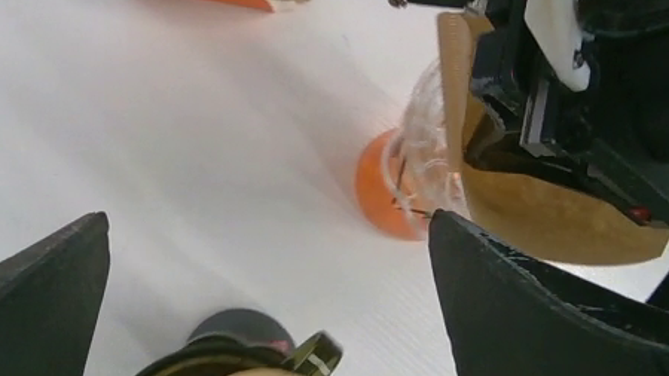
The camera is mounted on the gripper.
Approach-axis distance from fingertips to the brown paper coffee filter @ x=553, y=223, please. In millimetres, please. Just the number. 53
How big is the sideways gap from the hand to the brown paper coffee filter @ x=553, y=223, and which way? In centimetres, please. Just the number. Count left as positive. -12.2
